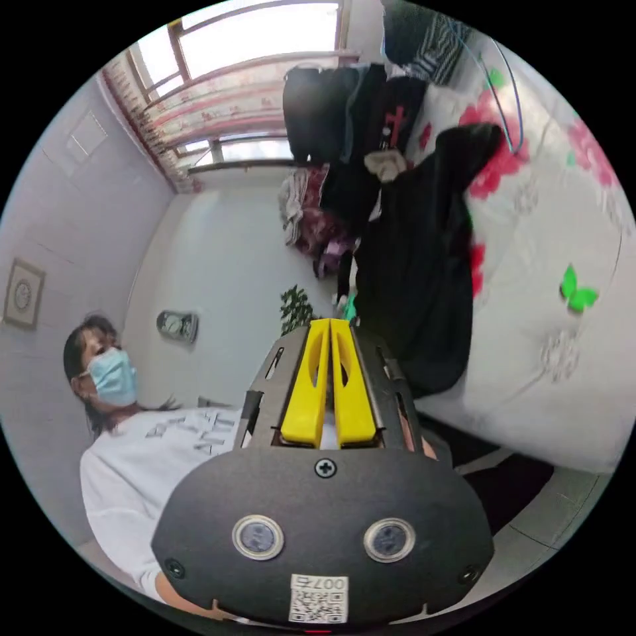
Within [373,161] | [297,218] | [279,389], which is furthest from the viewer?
[297,218]

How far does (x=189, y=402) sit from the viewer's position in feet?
4.783

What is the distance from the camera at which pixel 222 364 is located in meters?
1.503

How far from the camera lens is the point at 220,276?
1557 mm

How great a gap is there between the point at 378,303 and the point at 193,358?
5.628 feet

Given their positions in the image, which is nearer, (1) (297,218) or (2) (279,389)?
(2) (279,389)

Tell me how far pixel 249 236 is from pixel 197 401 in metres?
1.645

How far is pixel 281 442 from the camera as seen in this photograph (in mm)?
60

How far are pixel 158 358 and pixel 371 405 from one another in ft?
7.210

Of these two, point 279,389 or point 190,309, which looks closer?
point 279,389

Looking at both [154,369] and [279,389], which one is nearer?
[279,389]

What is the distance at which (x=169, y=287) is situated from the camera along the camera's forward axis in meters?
1.525

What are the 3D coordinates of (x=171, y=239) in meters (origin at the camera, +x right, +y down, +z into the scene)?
(-1.666, -0.971, 1.565)

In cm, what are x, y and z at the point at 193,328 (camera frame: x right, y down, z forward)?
(-116.8, 2.3, 150.2)

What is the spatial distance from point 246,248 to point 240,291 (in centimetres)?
42.8

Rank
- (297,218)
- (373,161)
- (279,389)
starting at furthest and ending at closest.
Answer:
(297,218), (373,161), (279,389)

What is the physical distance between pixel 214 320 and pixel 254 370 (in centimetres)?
57.6

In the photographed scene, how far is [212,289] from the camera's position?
154.6 centimetres

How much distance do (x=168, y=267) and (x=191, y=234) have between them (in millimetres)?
424

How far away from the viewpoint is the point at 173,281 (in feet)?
5.023

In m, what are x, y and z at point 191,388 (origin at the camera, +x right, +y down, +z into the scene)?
(-1.215, 0.586, 1.470)

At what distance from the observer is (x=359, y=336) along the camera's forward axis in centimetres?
10.1

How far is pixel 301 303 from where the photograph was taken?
3.711ft
